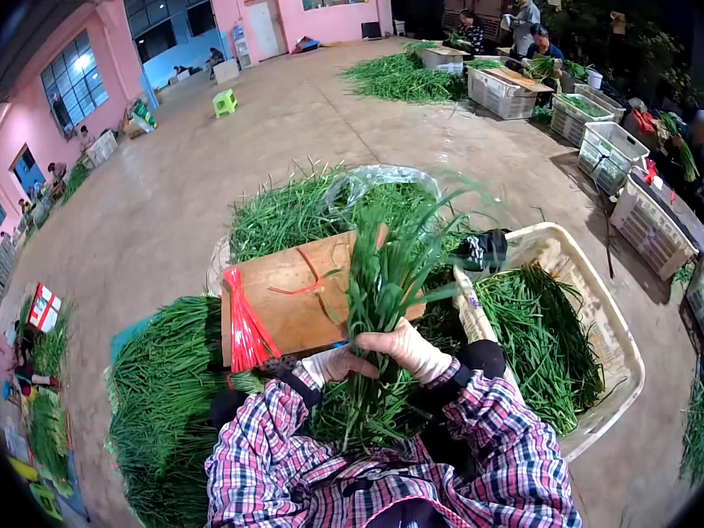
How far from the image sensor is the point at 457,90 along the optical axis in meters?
2.139

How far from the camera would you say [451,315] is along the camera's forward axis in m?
0.902

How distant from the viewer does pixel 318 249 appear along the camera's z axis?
0.878 metres

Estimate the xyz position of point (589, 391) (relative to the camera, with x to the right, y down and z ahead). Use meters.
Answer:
(0.747, 0.429, 0.535)

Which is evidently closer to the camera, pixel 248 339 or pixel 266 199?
pixel 248 339

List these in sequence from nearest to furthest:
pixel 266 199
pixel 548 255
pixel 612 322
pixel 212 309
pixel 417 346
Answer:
pixel 417 346
pixel 612 322
pixel 548 255
pixel 212 309
pixel 266 199

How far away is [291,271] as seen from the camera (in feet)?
2.708

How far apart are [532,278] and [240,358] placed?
98.3cm

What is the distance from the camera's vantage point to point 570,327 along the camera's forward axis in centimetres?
68.1

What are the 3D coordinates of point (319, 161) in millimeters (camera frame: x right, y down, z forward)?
(-218, -673, 1686)

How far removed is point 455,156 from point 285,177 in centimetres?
109.8

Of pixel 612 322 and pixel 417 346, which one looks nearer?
pixel 417 346

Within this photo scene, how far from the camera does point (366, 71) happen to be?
8.818 feet

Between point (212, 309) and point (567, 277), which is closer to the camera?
point (567, 277)

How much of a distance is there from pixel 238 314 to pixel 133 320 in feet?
2.747

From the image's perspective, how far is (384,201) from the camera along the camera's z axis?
104.4cm

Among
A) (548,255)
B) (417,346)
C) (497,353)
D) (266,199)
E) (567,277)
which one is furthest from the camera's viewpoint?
(266,199)

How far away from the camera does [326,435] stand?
586 millimetres

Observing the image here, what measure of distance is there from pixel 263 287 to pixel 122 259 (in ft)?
4.654

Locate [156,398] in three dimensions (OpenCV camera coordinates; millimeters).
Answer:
(-690, 480, 675)

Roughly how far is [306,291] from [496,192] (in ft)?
3.807

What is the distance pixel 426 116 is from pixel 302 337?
1.997m

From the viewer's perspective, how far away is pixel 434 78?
2104 mm
